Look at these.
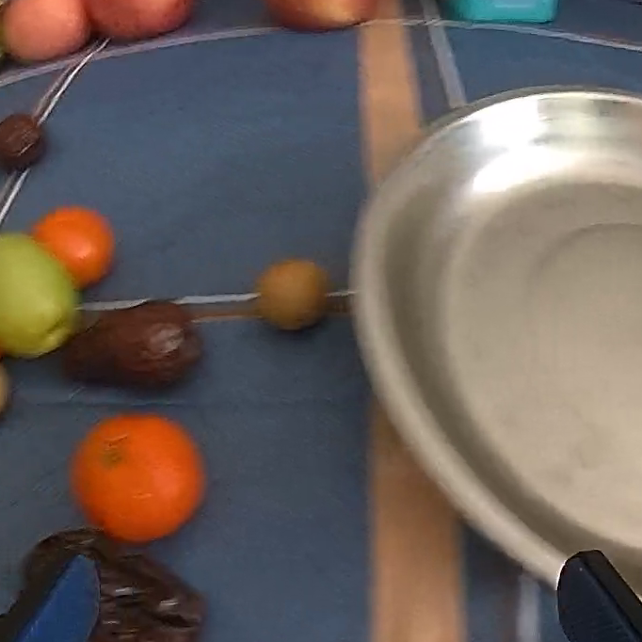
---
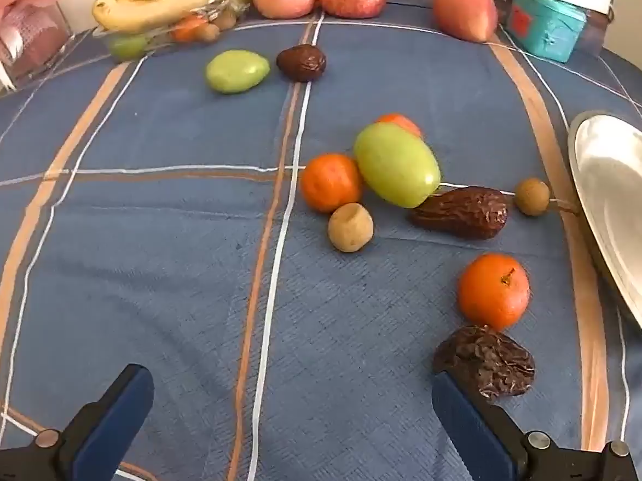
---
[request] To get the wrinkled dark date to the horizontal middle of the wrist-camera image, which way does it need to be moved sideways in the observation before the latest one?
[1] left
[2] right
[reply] [2] right
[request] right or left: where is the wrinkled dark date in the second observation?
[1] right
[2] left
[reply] [1] right
